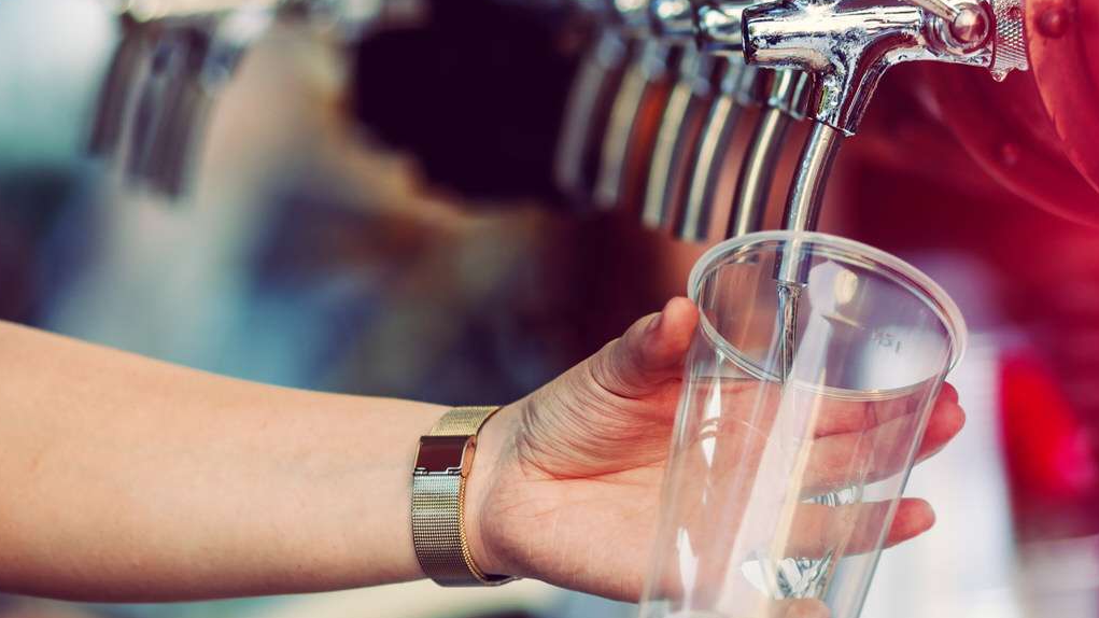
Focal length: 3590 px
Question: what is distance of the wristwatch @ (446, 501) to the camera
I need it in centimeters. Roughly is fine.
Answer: 110 centimeters

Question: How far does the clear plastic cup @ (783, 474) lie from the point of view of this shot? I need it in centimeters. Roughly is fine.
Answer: 90 centimeters

